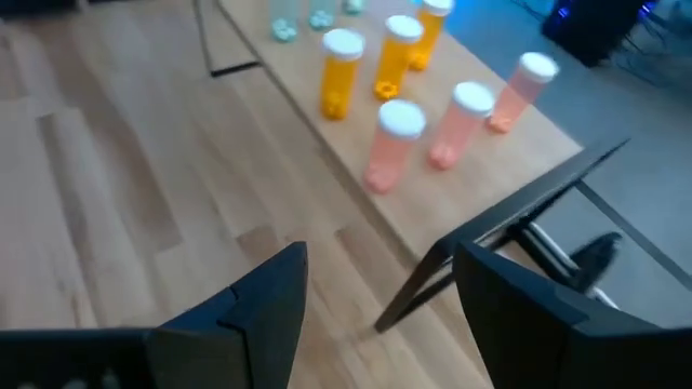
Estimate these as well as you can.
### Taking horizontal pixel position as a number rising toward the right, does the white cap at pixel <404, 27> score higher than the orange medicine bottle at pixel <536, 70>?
no

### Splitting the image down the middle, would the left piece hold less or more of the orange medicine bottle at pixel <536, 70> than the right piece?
less

